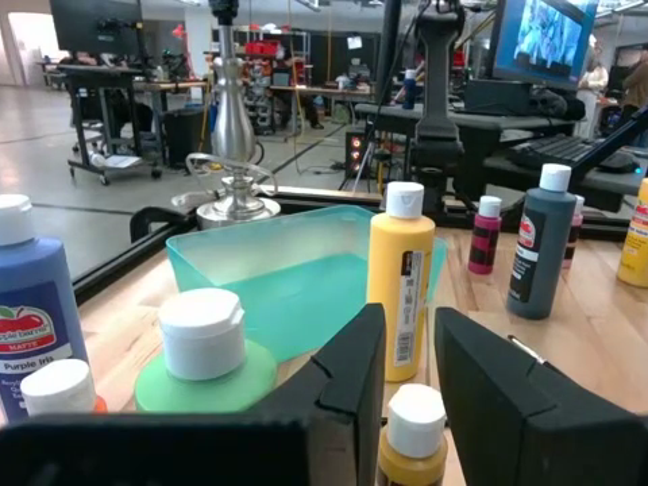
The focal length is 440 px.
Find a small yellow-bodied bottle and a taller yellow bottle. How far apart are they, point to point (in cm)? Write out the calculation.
Small yellow-bodied bottle: at (415, 431), depth ≈ 18.9 cm
Taller yellow bottle: at (401, 285), depth ≈ 33.3 cm
Offset across the image ≈ 5.1 cm
Depth offset = 33.3 - 18.9 = 14.4 cm
Distance = √(offset across the image² + depth offset²) = √(5.1² + 14.4²) = 15.3 cm
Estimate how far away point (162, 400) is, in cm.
13.9
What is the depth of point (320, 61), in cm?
474.6
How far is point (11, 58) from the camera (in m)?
4.901
